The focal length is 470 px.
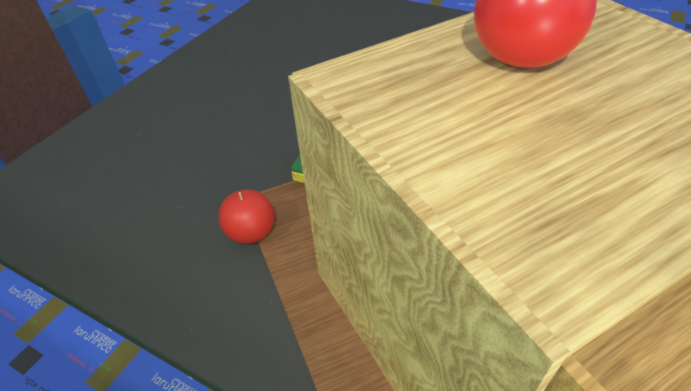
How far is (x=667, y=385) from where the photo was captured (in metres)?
0.265

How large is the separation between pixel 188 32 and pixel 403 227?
2.618 metres

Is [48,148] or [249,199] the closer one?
[249,199]

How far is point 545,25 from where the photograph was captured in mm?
302

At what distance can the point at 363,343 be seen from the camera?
484 mm

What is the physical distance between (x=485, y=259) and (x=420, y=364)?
150mm

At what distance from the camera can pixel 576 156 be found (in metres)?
0.281

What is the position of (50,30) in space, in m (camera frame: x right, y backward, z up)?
(-0.796, -1.262, 0.446)

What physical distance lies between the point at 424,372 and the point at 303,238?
0.272 m

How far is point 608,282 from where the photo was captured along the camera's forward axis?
8.69 inches

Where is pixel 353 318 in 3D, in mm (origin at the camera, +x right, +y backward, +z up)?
(8, -483, -128)

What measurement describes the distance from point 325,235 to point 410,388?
0.155m

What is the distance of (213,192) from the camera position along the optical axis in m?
0.651

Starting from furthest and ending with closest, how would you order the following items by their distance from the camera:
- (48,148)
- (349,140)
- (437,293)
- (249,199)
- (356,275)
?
(48,148) → (249,199) → (356,275) → (349,140) → (437,293)

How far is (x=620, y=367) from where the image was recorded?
274 mm

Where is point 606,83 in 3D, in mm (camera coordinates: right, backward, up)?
(186, -332, 80)

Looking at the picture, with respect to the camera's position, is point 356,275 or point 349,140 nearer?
point 349,140

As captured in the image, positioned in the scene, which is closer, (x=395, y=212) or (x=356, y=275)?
(x=395, y=212)

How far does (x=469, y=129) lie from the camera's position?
304 mm

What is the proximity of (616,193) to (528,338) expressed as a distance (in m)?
0.110

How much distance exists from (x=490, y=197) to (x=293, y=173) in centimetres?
41.3

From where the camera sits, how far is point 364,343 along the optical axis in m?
0.481

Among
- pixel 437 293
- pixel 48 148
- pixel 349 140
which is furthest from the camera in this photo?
pixel 48 148
